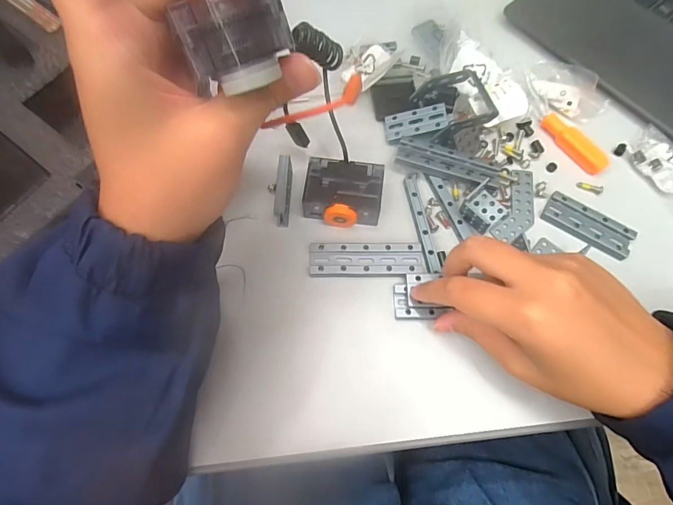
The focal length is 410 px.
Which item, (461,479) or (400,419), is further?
(461,479)

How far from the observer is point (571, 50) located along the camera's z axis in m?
0.356

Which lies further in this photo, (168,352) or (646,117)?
(646,117)

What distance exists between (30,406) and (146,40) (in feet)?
0.506

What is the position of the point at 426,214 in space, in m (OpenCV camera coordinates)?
(0.067, -0.028, 0.304)

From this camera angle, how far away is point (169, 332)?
0.183 metres

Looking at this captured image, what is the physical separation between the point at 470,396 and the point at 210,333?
16.7cm

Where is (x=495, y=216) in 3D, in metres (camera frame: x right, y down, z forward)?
(0.118, -0.027, 0.302)

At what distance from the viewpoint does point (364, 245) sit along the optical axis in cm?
29.2

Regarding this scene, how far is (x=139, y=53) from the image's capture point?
0.144 metres

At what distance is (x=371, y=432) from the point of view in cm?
25.7

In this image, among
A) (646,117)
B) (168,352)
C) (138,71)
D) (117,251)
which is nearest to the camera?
(138,71)

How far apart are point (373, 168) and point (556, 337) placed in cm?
16.5

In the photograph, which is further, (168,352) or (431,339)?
(431,339)

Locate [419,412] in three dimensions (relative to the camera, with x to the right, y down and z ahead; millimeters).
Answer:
(54, 103, 261)

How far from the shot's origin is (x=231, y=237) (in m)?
0.295

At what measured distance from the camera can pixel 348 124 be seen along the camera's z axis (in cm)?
34.1

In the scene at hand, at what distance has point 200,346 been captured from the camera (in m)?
0.202

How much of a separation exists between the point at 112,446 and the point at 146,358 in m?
0.043

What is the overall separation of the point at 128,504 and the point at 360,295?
17.0cm

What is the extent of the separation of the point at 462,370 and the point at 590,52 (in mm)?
296

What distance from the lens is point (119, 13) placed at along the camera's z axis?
139 mm

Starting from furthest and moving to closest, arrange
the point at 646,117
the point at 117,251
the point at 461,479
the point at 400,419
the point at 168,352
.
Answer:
the point at 461,479 → the point at 646,117 → the point at 400,419 → the point at 168,352 → the point at 117,251
